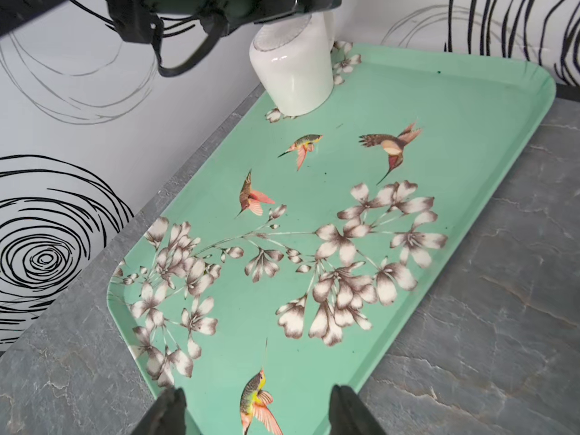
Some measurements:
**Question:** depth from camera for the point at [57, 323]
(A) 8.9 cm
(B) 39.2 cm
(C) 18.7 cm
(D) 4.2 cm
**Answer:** (B) 39.2 cm

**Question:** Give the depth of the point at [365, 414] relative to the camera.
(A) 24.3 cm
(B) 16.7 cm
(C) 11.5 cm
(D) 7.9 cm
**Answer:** (D) 7.9 cm

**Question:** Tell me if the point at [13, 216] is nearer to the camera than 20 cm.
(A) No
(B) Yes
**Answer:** (A) No

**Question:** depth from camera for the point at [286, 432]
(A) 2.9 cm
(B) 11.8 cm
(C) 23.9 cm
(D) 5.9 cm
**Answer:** (C) 23.9 cm

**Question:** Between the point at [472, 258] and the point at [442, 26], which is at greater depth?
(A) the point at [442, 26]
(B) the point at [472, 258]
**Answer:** (A) the point at [442, 26]

